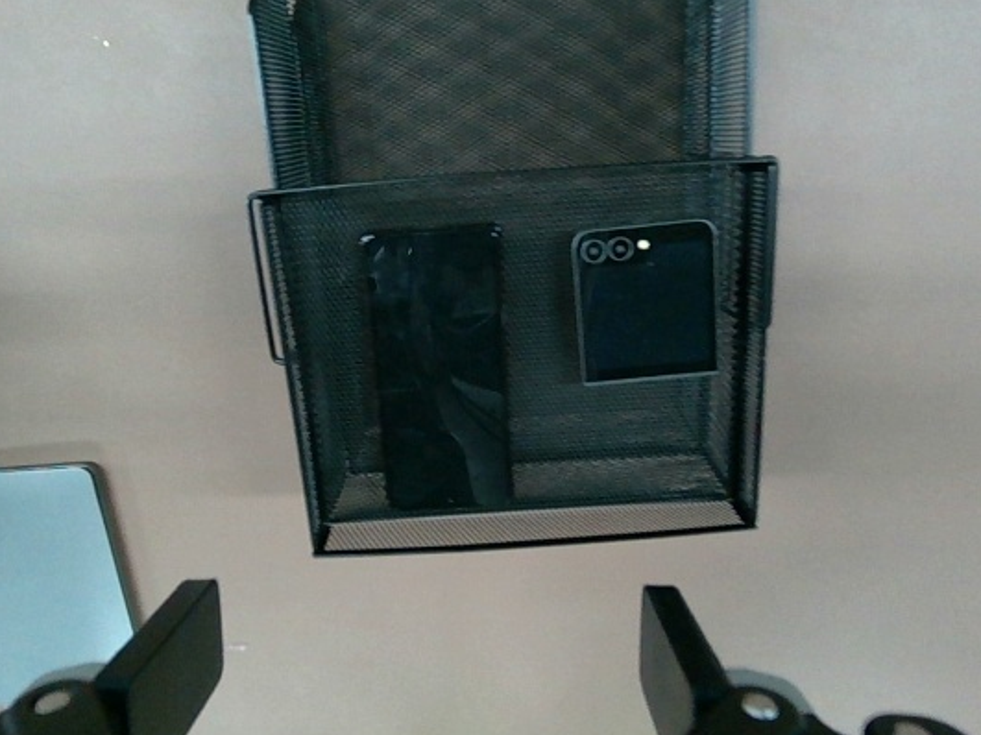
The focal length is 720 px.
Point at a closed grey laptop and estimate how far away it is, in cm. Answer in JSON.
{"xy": [0, 580], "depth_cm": 56.6}
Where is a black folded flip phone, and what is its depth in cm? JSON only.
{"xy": [645, 303], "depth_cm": 36.5}
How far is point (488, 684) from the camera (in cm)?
60.3
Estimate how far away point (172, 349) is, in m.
0.519
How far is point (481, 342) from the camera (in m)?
0.373
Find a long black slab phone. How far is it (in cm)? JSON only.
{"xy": [436, 368], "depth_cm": 37.7}
